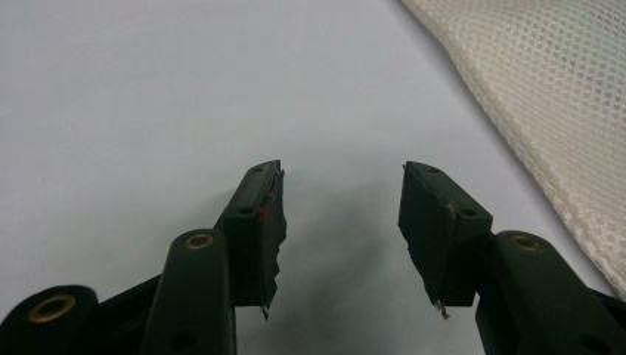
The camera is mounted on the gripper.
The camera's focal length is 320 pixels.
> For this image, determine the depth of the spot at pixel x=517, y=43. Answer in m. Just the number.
0.158
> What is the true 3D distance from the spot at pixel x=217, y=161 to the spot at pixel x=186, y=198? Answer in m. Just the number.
0.020
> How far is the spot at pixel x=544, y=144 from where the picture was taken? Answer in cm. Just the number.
13.7
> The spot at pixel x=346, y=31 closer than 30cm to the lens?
Yep.
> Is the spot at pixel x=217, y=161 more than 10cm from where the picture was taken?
Yep.
